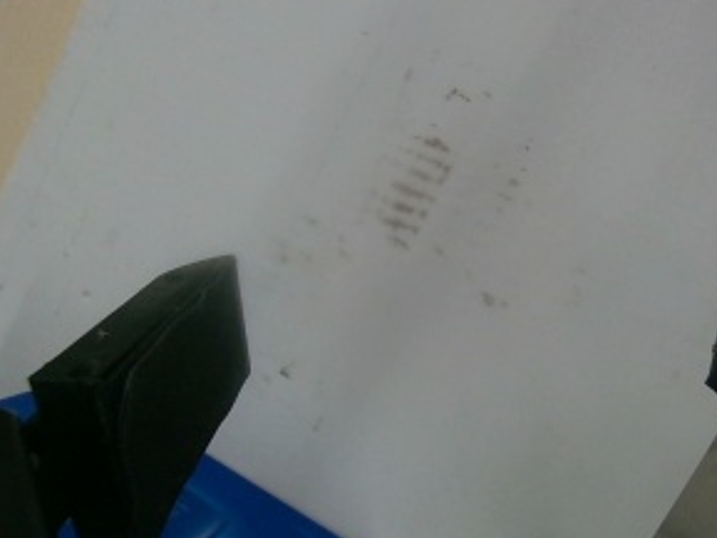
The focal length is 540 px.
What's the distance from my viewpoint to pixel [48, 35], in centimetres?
40cm

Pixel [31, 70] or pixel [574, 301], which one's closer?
Pixel [574, 301]

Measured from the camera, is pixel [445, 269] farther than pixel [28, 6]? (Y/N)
N

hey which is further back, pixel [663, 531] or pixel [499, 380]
Pixel [663, 531]

